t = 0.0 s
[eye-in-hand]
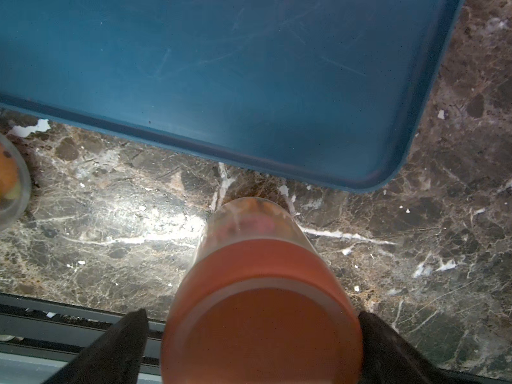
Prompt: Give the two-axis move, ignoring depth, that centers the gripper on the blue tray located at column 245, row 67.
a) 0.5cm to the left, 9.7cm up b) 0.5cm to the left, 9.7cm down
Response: a

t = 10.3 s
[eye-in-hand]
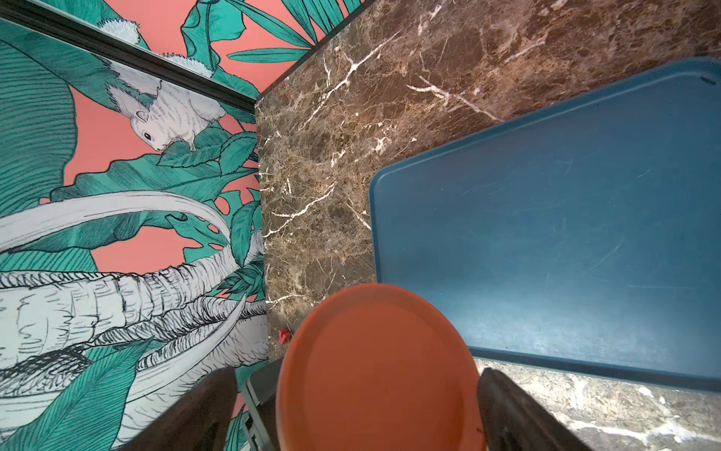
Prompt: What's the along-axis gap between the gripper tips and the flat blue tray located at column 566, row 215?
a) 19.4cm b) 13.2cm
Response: a

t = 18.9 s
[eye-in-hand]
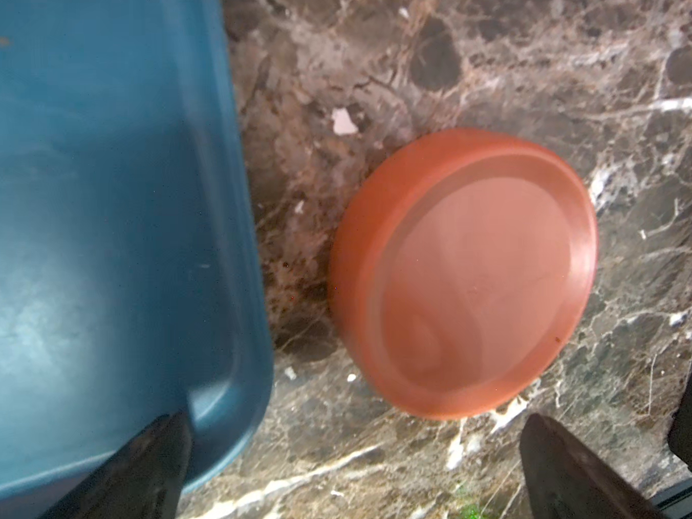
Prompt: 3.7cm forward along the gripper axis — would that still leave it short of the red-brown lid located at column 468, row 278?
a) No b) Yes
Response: a

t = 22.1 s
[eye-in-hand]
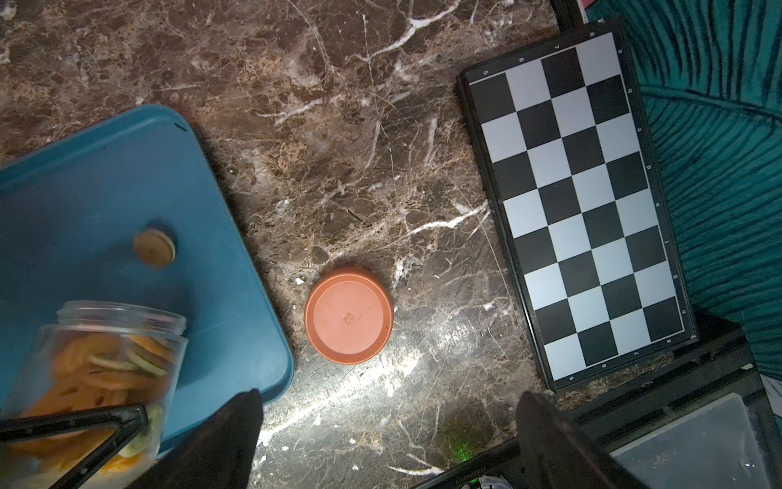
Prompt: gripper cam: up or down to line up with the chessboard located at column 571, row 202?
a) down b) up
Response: b

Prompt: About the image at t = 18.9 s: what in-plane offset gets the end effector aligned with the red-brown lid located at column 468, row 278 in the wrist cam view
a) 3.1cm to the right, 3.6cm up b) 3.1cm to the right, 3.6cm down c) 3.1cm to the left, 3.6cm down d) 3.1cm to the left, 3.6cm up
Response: a

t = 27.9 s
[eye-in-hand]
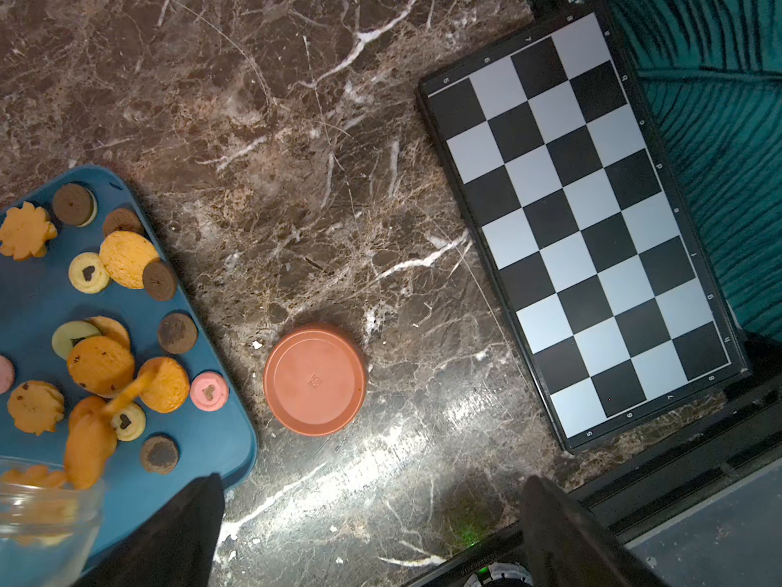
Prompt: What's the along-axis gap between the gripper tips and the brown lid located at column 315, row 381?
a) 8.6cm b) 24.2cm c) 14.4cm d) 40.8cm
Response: c

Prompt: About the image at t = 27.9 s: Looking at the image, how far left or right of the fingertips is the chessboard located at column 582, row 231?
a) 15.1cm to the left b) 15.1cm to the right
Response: b

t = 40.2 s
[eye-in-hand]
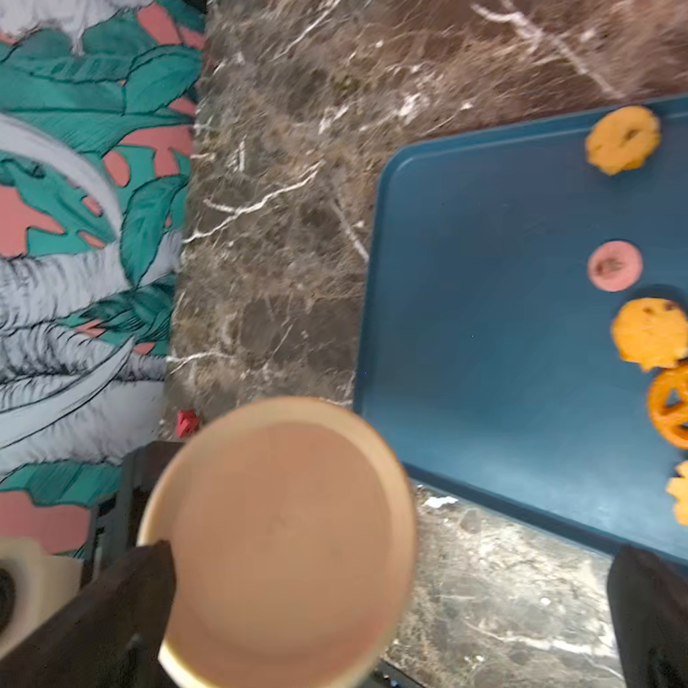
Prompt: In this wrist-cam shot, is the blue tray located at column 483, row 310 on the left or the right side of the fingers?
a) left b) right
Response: b

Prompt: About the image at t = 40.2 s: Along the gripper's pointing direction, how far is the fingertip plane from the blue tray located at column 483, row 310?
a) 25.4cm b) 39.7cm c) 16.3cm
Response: a

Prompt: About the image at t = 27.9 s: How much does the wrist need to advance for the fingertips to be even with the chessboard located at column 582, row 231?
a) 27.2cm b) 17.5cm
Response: b

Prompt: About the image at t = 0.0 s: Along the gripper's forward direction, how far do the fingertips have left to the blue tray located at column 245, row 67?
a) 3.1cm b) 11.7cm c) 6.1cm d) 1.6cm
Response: b

